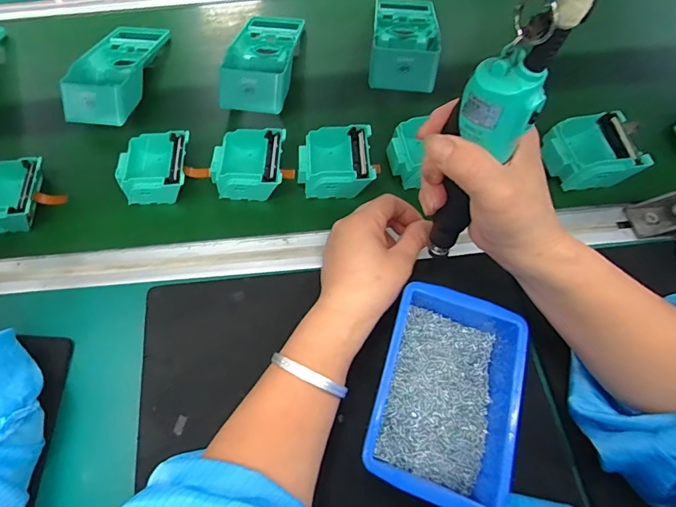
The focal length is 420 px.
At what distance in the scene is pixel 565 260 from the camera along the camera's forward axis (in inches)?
12.20

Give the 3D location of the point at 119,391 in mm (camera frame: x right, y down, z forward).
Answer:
(-195, 122, 361)

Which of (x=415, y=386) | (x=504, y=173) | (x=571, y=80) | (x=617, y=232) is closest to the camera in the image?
(x=504, y=173)

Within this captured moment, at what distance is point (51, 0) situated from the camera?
1.876 feet

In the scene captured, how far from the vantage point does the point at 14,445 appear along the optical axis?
0.292 m

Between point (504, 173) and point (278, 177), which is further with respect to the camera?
point (278, 177)

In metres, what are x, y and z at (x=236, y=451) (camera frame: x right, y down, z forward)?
(-0.072, 0.135, 0.295)

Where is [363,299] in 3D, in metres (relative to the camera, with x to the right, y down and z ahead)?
(0.018, 0.035, 0.345)

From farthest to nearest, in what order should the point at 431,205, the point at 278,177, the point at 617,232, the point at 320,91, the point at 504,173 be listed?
the point at 320,91 → the point at 617,232 → the point at 278,177 → the point at 431,205 → the point at 504,173

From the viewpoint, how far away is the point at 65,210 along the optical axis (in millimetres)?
435

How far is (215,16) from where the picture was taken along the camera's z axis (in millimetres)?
573

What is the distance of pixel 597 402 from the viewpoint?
0.363 m

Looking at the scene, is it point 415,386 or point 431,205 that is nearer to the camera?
point 431,205

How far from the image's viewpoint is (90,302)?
1.276ft

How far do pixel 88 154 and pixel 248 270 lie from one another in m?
0.262

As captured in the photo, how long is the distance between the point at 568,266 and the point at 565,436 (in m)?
0.166

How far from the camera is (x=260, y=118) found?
506 millimetres

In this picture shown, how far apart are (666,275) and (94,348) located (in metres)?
0.574

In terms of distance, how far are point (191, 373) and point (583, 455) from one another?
0.333 m

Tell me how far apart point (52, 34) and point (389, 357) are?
648 mm

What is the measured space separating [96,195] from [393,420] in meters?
0.386

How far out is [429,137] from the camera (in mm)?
277

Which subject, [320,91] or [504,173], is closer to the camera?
[504,173]
